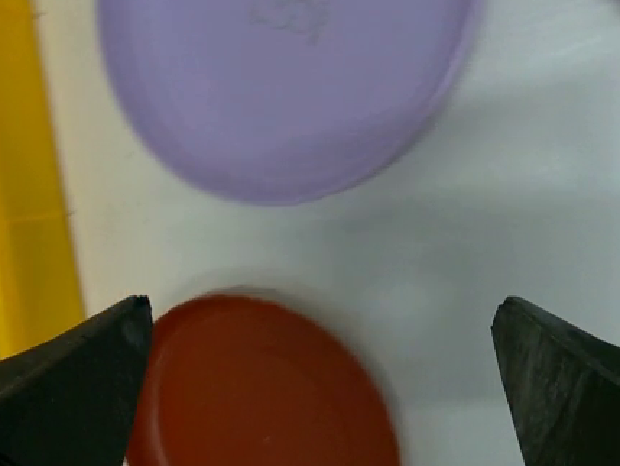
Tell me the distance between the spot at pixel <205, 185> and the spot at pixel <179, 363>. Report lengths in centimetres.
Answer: 10.5 cm
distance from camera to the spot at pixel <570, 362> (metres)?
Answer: 0.102 m
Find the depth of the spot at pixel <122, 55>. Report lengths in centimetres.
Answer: 31.3 cm
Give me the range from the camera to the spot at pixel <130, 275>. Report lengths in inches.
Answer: 13.4 in
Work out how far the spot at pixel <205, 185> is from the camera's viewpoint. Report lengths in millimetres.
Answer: 296 mm
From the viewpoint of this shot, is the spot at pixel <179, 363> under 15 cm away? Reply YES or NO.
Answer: NO
